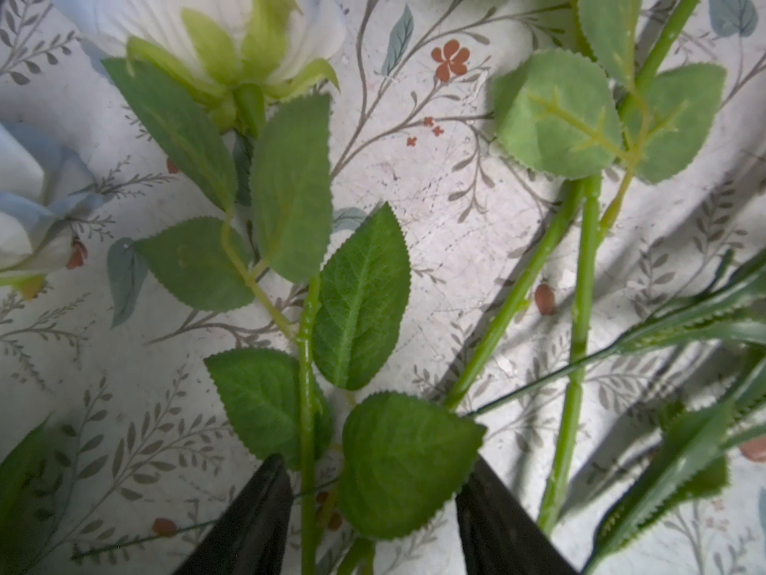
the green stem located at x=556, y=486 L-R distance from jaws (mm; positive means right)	61
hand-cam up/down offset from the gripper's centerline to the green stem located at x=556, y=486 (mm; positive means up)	-14
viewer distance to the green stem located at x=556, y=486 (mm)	106
